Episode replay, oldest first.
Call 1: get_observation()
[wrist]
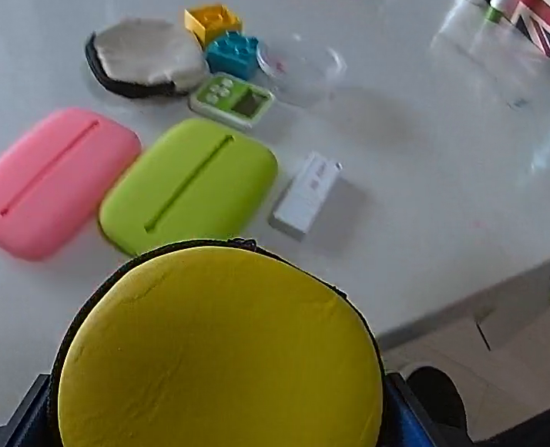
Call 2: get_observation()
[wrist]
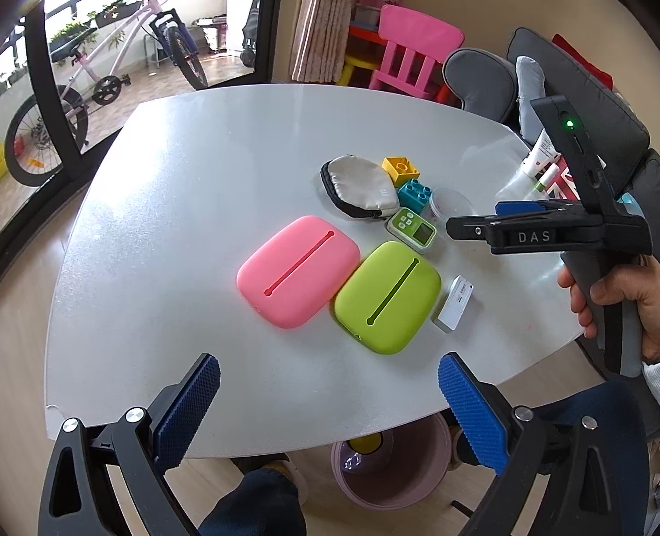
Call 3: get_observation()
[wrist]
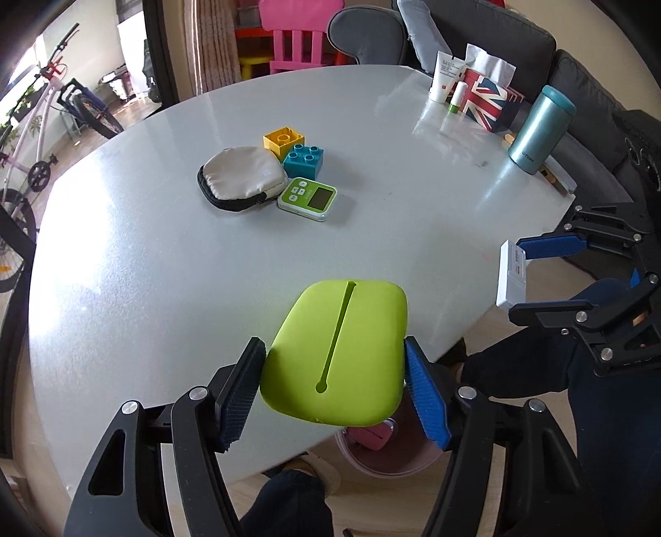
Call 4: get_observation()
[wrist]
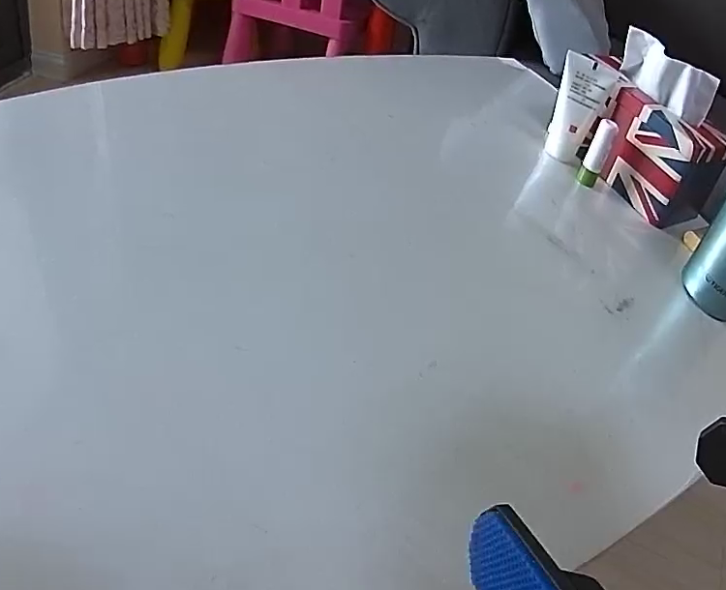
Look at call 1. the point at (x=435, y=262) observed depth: 10 inches
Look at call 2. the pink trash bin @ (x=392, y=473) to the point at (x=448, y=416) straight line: 8 inches
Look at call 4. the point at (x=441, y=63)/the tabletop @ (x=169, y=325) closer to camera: the tabletop @ (x=169, y=325)
